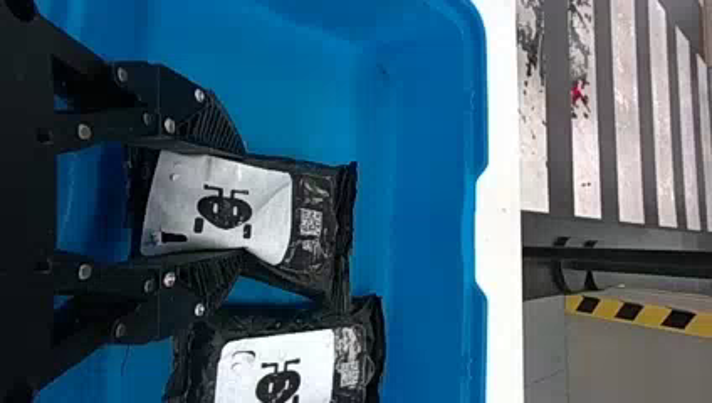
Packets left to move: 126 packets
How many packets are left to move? There are 126 packets left to move.
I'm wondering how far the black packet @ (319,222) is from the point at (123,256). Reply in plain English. I get 96 millimetres.
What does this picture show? A black gripper is closing on a black packet with a white label inside a blue container, with another similar packet beside it.
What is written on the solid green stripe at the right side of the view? The stripe at the right isn't solid green; it is yellow with black markings.
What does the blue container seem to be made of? It seems to be made of plastic.
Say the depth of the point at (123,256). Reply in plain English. I'd say 174 millimetres.
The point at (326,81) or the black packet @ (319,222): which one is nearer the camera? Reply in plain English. The black packet @ (319,222), by the look of it.
